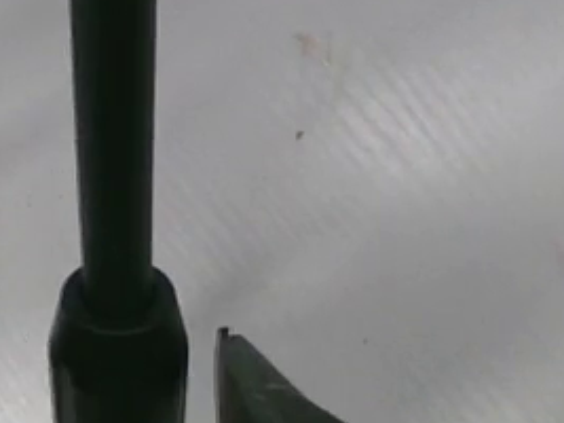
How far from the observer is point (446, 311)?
0.29 metres

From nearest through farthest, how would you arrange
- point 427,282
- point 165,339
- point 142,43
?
point 142,43, point 165,339, point 427,282

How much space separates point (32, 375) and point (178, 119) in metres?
0.10

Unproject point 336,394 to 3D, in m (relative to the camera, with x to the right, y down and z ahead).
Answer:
(0.017, 0.060, 0.278)

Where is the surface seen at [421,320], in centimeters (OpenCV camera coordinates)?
(4.5, 3.6, 28.6)

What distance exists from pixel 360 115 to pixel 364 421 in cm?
10.4

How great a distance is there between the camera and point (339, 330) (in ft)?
0.93

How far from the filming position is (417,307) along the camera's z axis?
287 millimetres

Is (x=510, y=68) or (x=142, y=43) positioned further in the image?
(x=510, y=68)

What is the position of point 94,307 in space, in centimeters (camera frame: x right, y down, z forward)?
(-2.9, 1.5, 12.6)

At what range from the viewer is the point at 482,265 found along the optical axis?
293 mm

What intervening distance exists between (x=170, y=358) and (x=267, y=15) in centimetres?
19.5

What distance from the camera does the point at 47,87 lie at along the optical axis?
0.942 feet

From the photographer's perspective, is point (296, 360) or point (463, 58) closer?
point (296, 360)

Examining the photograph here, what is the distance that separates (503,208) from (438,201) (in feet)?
0.07

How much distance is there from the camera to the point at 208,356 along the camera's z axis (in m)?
0.28

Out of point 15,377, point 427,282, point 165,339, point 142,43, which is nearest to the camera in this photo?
point 142,43

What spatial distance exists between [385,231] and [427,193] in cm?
2.0

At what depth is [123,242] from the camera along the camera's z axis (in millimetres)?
121

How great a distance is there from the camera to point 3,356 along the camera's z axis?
267 mm

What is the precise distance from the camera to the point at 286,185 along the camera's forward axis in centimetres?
29.0

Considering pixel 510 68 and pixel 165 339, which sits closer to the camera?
pixel 165 339
